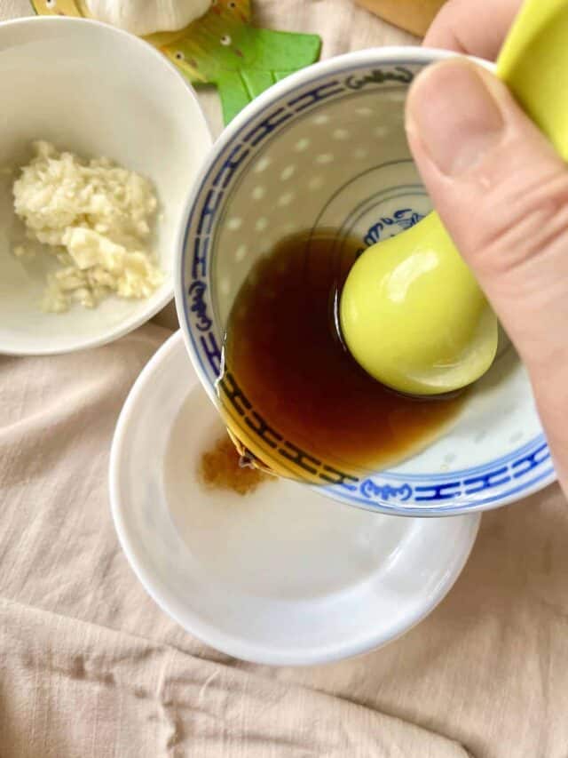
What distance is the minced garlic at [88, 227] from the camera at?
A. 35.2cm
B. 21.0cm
A
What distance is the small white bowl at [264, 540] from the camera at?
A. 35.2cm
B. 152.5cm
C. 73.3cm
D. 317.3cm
A
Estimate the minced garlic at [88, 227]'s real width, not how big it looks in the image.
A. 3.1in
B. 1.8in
B
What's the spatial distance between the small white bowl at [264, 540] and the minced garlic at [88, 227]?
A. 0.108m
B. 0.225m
A
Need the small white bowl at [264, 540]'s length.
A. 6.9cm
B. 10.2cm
B
